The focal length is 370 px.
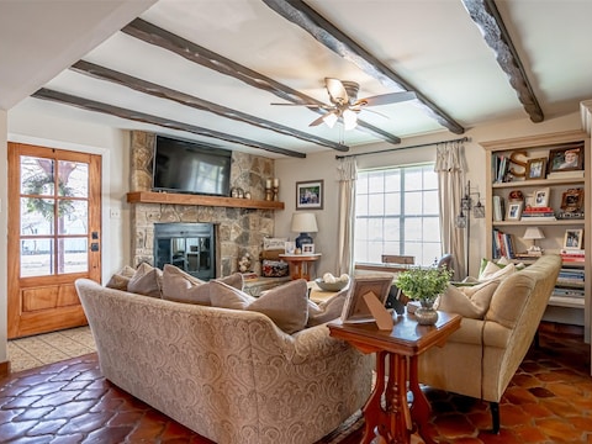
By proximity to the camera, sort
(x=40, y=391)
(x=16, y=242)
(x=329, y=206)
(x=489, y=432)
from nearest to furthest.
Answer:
(x=489, y=432), (x=40, y=391), (x=16, y=242), (x=329, y=206)

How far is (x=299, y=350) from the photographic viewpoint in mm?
1757

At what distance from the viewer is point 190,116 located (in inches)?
167

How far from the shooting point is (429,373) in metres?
2.24

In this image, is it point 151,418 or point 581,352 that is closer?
point 151,418

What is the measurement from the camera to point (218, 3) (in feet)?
6.91

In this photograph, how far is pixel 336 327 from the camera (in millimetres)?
1763

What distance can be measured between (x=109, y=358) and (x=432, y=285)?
2.34 meters

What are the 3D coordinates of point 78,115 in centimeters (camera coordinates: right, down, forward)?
(-239, -118, 423)

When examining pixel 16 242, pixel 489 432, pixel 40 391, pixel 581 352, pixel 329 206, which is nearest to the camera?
pixel 489 432

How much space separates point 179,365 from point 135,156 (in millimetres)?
3525

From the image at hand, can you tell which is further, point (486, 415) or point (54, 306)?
point (54, 306)

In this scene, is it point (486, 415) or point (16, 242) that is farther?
point (16, 242)

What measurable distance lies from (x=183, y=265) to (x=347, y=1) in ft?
14.2

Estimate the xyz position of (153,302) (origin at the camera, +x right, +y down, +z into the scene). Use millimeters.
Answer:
(-786, 449, 2100)

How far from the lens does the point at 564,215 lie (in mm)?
3640

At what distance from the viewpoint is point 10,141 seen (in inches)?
160

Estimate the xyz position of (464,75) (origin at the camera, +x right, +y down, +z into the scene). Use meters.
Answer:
(1.42, -1.23, 3.01)

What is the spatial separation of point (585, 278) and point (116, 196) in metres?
5.32

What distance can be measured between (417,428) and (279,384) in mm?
800

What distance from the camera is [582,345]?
11.5ft

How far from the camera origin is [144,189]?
4961 millimetres

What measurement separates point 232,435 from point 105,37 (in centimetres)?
215
